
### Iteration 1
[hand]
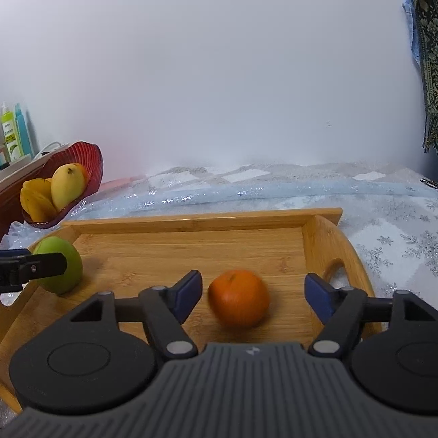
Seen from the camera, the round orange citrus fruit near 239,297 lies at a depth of 0.151 m.

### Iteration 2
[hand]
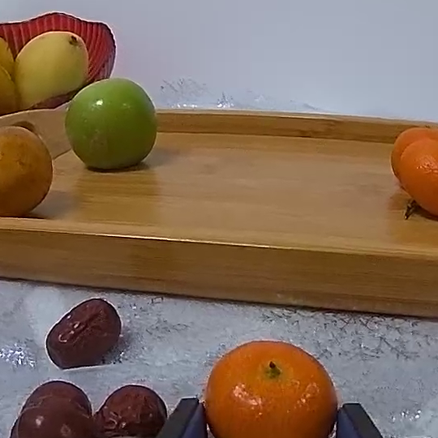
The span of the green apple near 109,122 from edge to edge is 0.058 m.
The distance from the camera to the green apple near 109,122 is 0.350 m.
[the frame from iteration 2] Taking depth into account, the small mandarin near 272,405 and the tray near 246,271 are 0.102 m apart.
